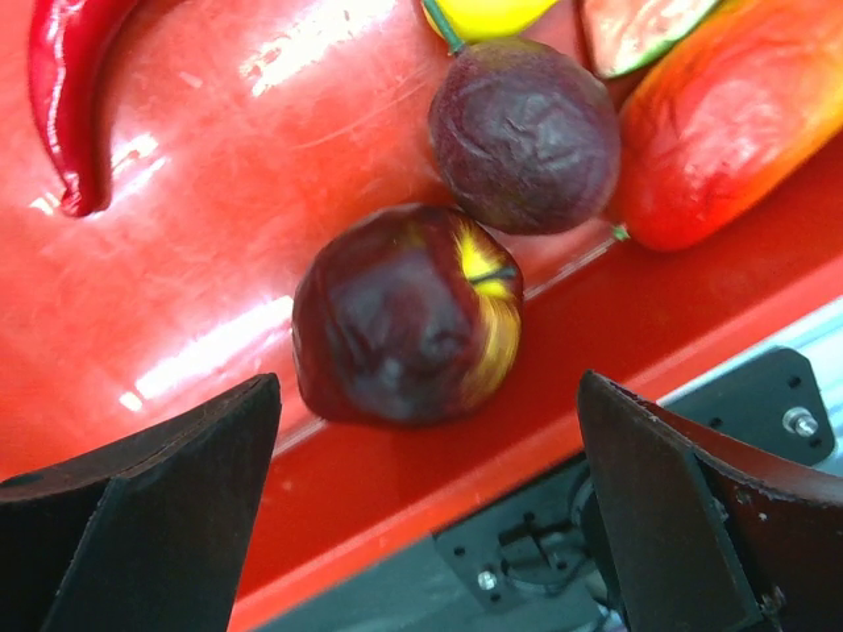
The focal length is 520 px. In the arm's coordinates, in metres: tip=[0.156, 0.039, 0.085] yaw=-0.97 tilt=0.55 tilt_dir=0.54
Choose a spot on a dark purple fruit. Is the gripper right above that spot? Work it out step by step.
Dark purple fruit: pixel (406, 315)
Where the gripper would land: (427, 386)
Gap right in the picture ≈ -0.006 m
Gap up in the picture ≈ 0.022 m
Picture right, in the arm's axes = (cos(yaw), sin(yaw)) = (cos(-0.97), sin(-0.97)) = (0.565, -0.825)
Picture up, in the arm's axes = (-sin(yaw), cos(yaw)) = (0.825, 0.565)
Move = gap right × picture right + gap up × picture up = -0.006 × (0.565, -0.825) + 0.022 × (0.825, 0.565) = (0.015, 0.017) m
Target = tip + move = (0.156, 0.039) + (0.015, 0.017) = (0.171, 0.056) m
Distance to move = √(0.015² + 0.017²) = 0.023 m
Lined up (within 0.02 m)? 0.023 ≥ 0.02, so no
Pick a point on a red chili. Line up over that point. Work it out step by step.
Red chili: pixel (73, 92)
Where the gripper would land: (427, 386)
Gap right in the picture ≈ -0.110 m
Gap up in the picture ≈ 0.082 m
Picture right, in the arm's axes = (cos(yaw), sin(yaw)) = (cos(-0.97), sin(-0.97)) = (0.565, -0.825)
Picture up, in the arm's axes = (-sin(yaw), cos(yaw)) = (0.825, 0.565)
Move = gap right × picture right + gap up × picture up = -0.110 × (0.565, -0.825) + 0.082 × (0.825, 0.565) = (0.006, 0.137) m
Target = tip + move = (0.156, 0.039) + (0.006, 0.137) = (0.162, 0.176) m
Distance to move = √(0.006² + 0.137²) = 0.137 m
Already lined up (within 0.02 m)? 0.137 ≥ 0.02, so no
